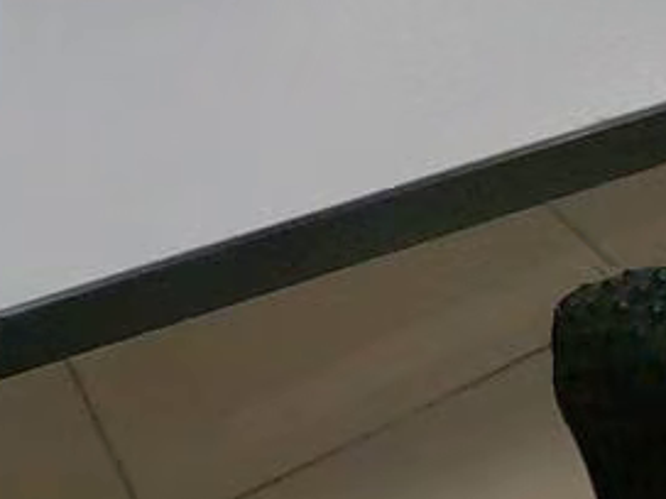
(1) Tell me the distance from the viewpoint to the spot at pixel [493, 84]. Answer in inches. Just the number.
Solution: 7.4
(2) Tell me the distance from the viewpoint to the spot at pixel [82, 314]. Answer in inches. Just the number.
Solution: 6.2
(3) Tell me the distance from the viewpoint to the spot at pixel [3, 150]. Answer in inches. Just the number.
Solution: 6.8
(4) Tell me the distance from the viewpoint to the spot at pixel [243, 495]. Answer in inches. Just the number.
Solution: 35.3
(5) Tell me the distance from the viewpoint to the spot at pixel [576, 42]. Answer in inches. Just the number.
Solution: 7.7
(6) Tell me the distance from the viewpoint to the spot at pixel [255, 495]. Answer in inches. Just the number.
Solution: 35.3
